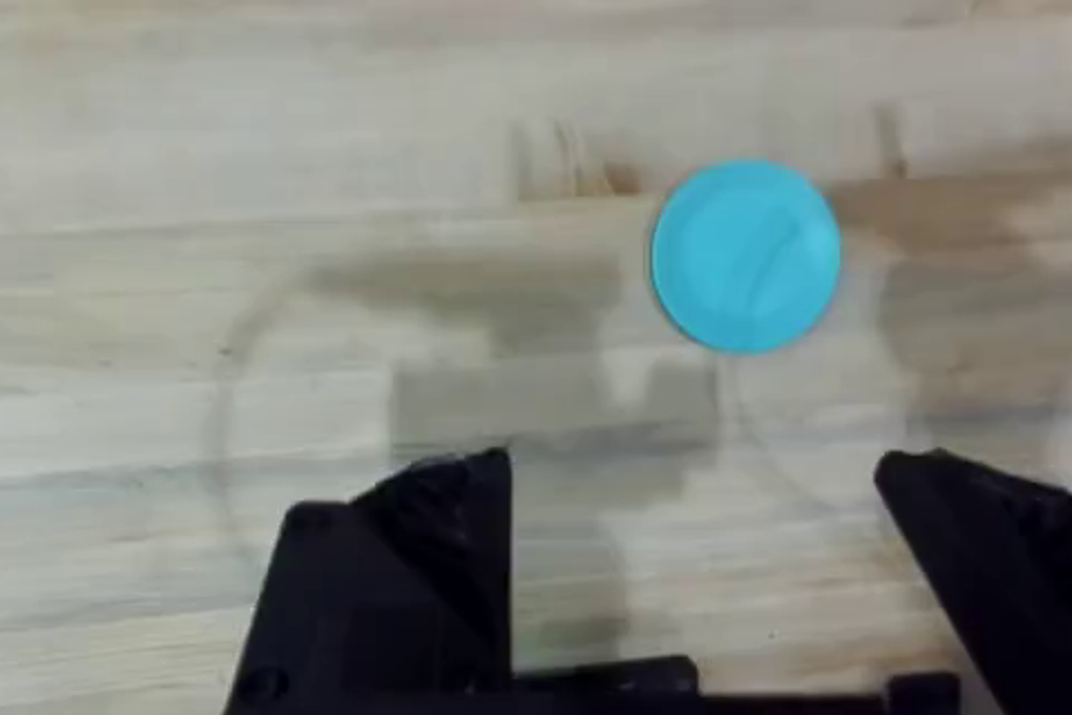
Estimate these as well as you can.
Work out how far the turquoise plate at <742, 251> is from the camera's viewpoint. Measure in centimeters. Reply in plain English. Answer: Looks like 48.8 centimetres.
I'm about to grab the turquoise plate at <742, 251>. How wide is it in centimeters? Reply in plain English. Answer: It measures about 11.7 centimetres.
